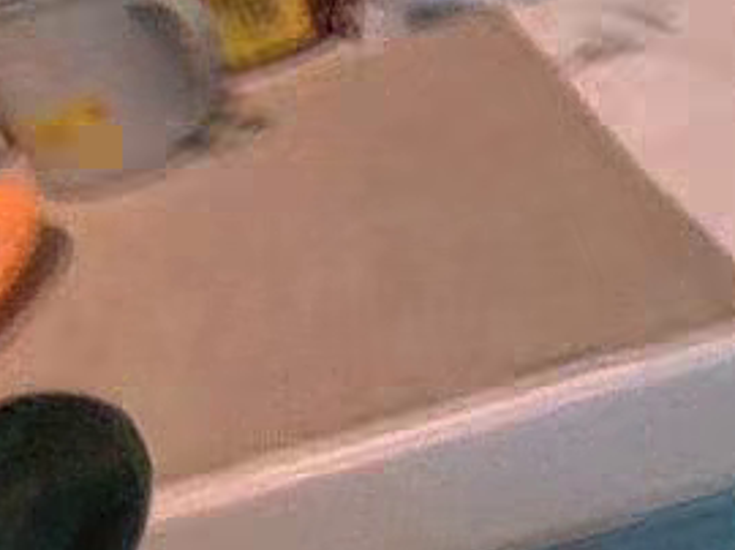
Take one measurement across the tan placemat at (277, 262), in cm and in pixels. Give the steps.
Actual span ≈ 17.3 cm
Edges: (81, 317), (631, 163)
Span in pixels = sqrt((631 - 81)^2 + (317 - 163)^2) = 571 px
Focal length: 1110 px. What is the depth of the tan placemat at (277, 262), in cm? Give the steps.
Distance from the camera = focal length * actual span / span in pixels = 1110 * 17.3 / 571 = 33.6 cm
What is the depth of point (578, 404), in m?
0.236
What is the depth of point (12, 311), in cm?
36.2
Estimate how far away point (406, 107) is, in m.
0.429
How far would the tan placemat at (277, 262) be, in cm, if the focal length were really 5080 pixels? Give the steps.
Distance from the camera = focal length * actual span / span in pixels = 5080 * 17.3 / 571 = 153.9 cm
